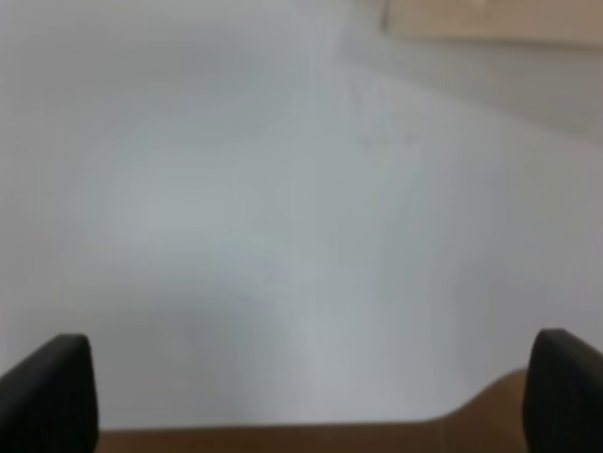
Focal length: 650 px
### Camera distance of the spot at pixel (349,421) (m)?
Approx. 0.323 m

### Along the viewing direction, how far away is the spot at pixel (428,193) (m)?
Approx. 0.354 m

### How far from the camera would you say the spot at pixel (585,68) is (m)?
Approx. 0.372 m

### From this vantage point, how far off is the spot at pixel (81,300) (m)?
Approx. 0.338 m

